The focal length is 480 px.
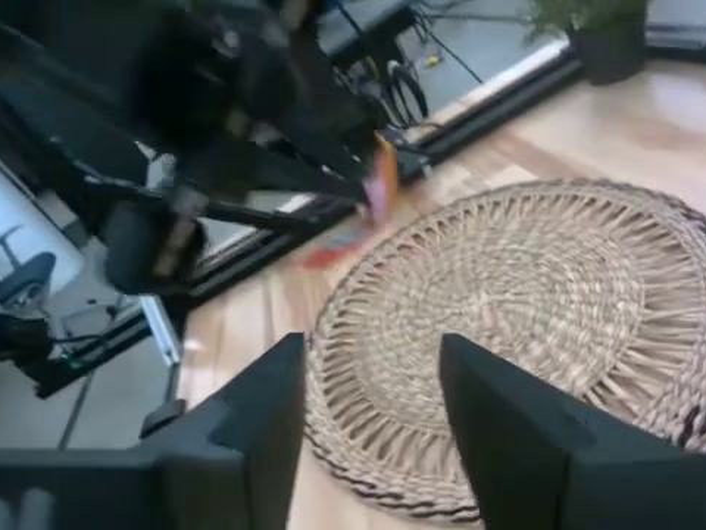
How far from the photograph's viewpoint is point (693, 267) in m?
0.361

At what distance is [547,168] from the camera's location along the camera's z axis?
0.555 metres

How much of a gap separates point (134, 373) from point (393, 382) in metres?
0.436

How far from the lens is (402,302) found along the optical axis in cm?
48.6

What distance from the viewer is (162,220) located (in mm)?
203

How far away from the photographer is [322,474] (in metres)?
0.377

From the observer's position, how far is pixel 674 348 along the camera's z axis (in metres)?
0.320

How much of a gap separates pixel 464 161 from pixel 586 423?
62.9 cm

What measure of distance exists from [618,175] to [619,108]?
14.1 centimetres

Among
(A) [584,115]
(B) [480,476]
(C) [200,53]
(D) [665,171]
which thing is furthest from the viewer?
(A) [584,115]

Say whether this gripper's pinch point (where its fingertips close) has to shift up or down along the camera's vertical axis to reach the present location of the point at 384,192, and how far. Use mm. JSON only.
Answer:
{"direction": "up", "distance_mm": 51}

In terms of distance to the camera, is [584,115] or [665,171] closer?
[665,171]

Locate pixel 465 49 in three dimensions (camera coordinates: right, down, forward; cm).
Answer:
(79.8, -153.7, 345.9)

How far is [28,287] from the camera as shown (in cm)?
290.2

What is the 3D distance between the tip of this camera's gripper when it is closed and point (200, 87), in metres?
0.145

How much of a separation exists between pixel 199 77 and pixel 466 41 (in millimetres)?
3817

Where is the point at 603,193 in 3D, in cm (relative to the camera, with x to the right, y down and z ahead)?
(24.0, -6.9, 47.1)

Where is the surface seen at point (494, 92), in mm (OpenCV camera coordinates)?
(219, -268, 753)

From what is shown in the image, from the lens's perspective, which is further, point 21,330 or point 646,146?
point 21,330

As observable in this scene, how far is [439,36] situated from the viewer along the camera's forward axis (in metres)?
4.037

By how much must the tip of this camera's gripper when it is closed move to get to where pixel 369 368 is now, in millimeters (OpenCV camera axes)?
(10, 75, 325)

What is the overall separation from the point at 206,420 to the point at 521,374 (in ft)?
0.174

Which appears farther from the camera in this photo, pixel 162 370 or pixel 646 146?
pixel 162 370

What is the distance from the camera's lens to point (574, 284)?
1.312ft

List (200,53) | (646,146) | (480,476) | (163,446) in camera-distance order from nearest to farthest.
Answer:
(163,446) → (480,476) → (200,53) → (646,146)

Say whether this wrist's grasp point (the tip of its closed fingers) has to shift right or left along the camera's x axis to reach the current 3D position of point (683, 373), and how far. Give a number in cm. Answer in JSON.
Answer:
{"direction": "right", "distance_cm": 20.0}

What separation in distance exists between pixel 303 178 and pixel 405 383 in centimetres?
24.6
